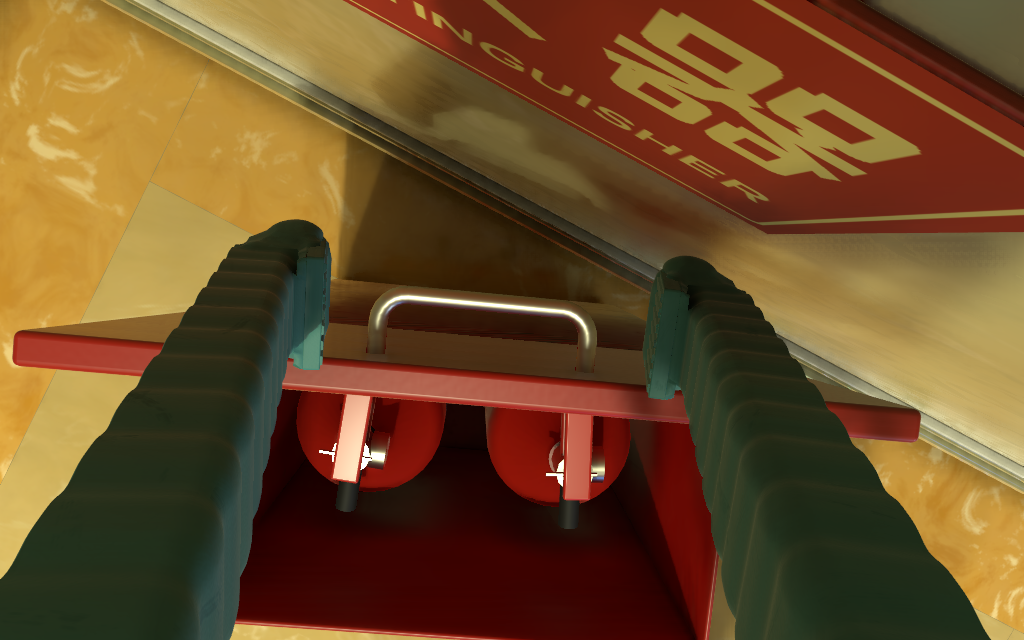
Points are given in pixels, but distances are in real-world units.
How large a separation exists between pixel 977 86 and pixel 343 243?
3.193 feet

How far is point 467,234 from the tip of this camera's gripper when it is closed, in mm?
756

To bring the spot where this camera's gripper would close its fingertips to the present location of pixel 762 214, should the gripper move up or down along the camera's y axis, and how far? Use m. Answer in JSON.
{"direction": "up", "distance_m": 0.028}

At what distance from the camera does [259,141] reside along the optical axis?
1.027 m

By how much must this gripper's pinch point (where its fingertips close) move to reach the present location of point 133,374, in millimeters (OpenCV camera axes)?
(-136, 26, 13)

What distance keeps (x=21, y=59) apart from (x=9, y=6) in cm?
6.3

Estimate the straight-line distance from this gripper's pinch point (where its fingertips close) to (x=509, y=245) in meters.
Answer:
0.757

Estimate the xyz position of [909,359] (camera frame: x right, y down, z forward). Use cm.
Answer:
(21.9, 2.2, 45.6)

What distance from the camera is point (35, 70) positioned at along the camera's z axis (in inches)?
39.64

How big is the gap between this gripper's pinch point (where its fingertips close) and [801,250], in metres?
0.118

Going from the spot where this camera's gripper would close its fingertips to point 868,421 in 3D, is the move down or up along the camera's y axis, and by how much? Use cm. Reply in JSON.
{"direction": "down", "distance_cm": 4.6}

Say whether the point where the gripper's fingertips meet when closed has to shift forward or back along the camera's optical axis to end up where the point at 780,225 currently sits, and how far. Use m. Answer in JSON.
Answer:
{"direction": "back", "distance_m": 0.037}

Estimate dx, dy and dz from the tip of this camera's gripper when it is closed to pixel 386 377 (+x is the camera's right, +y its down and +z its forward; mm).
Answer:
(-41, 28, 17)

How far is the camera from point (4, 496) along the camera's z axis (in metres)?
1.057

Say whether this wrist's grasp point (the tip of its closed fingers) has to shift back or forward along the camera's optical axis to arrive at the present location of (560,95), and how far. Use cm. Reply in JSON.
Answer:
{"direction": "back", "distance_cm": 5.6}

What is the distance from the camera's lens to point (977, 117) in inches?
4.71

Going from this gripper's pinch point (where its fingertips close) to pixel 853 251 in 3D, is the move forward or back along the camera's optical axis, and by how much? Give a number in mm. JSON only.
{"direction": "back", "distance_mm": 38}

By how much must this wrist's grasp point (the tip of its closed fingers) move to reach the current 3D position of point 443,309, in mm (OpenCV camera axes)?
(-53, -4, 437)

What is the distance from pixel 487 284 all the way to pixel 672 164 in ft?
2.631

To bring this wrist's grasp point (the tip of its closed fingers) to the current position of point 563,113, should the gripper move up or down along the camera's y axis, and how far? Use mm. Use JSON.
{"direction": "up", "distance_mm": 62}
